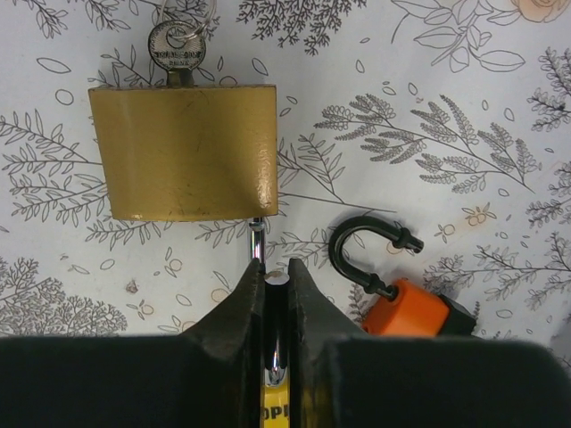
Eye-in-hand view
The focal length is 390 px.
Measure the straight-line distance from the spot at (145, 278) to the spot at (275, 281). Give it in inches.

About 3.5 in

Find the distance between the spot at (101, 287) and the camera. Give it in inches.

About 7.0 in

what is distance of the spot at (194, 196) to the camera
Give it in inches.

About 5.7 in

